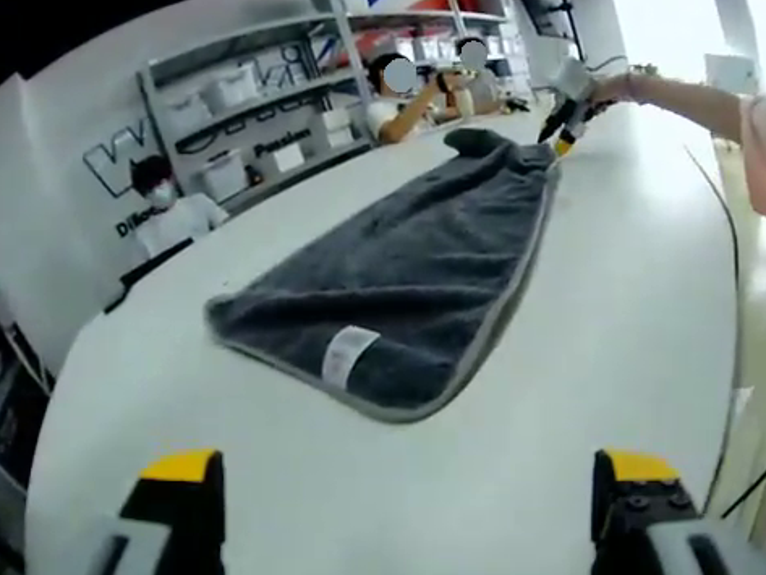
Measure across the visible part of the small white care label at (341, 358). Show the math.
True size: about 5.0 cm
Endpoints: (326, 381), (362, 327)
Size in the image = sqrt((362 - 326)^2 + (381 - 327)^2) = 65 px
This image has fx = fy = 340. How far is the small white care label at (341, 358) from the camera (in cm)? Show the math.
Depth = focal length * true size / size in the image = 340 * 5.0 / 65 = 26.2 cm
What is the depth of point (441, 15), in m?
2.822
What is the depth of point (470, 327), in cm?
24.0
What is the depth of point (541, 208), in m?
0.382
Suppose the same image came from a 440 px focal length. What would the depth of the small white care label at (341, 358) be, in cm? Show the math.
Depth = focal length * true size / size in the image = 440 * 5.0 / 65 = 33.8 cm
